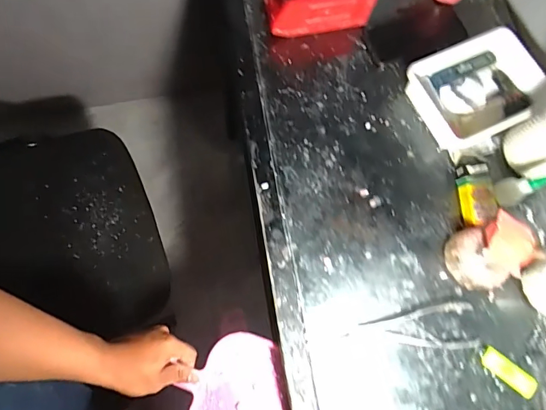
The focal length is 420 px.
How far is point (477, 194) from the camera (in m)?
0.608
